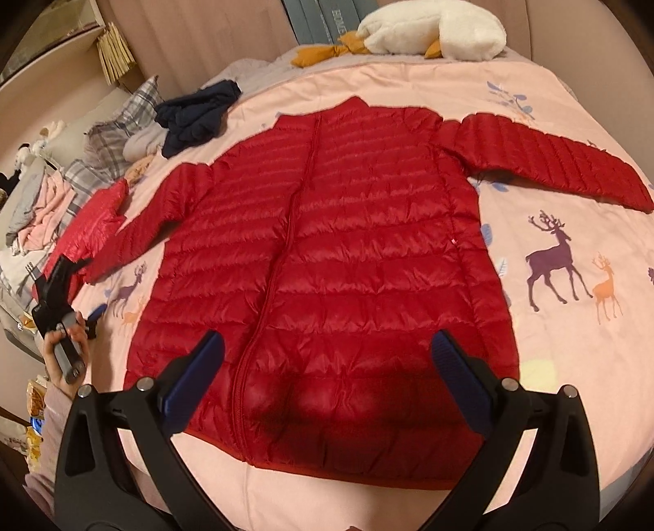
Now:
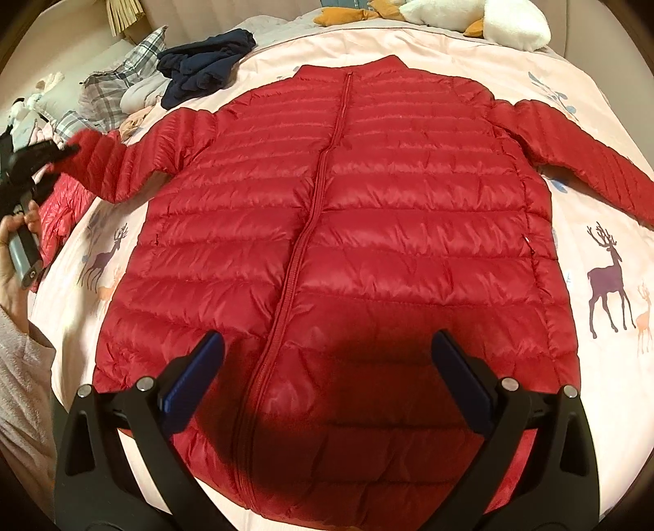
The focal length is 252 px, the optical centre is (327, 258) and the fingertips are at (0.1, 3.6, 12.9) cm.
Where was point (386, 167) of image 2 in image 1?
[338, 201]
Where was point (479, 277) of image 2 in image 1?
[405, 272]
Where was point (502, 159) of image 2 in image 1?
[433, 177]
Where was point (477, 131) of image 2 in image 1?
[416, 157]
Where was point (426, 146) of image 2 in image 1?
[370, 179]
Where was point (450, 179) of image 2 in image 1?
[385, 203]
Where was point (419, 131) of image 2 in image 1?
[367, 167]
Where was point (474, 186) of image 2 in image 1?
[404, 205]
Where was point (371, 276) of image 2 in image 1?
[323, 280]
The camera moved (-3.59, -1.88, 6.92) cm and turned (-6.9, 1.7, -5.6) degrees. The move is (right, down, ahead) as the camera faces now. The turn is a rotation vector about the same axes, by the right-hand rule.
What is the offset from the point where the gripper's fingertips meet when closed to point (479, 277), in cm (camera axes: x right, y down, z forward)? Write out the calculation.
Match in image 1: (405, 272)
Lens distortion: too large to triangulate
Depth ≈ 13.6 cm
Right of the camera ≈ 9.5 cm
Down from the camera ≈ 1.2 cm
From the fingertips = (right, down, depth) - fingertips = (9.5, 1.2, 13.6) - (0.1, 3.6, 12.9) = (9.4, -2.4, 0.7) cm
Between the fingers? no
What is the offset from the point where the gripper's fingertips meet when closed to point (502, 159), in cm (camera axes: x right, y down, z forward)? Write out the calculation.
Match in image 1: (433, 177)
Lens distortion: too large to triangulate
Depth ≈ 16.9 cm
Right of the camera ≈ 15.4 cm
Down from the camera ≈ -8.7 cm
From the fingertips = (right, down, depth) - fingertips = (15.4, -8.7, 16.9) - (0.1, 3.6, 12.9) = (15.3, -12.3, 4.0) cm
Between the fingers? no
